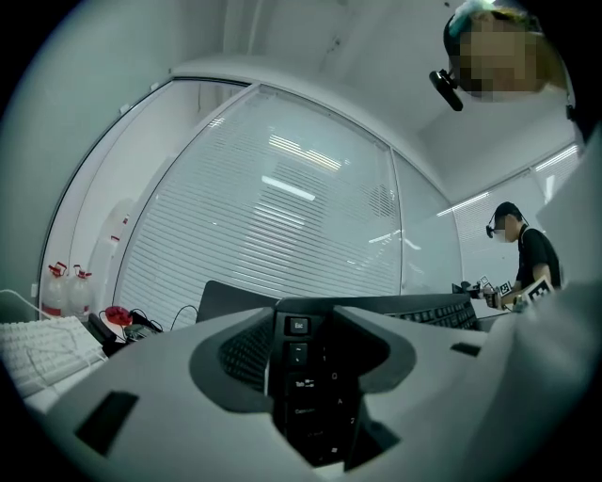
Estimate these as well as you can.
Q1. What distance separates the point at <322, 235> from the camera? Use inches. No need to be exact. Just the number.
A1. 23

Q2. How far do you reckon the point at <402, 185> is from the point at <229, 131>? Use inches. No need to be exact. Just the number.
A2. 46

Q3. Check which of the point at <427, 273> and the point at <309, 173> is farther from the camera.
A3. point at <427, 273>

